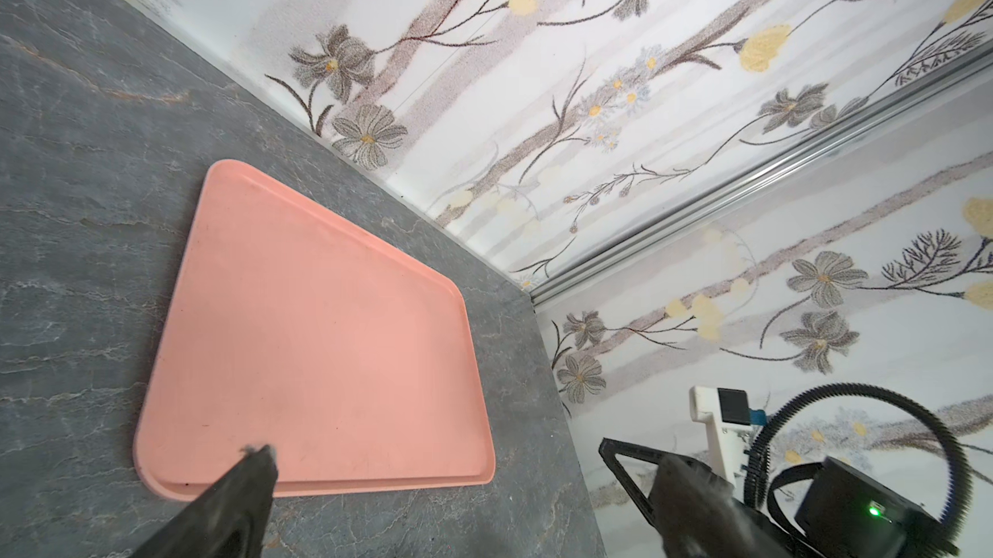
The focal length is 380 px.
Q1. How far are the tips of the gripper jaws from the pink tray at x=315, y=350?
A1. 29.0 centimeters

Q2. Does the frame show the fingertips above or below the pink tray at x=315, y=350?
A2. below

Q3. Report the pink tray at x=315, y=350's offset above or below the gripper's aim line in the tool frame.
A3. 14.4 centimeters down

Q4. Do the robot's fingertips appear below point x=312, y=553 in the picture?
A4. no

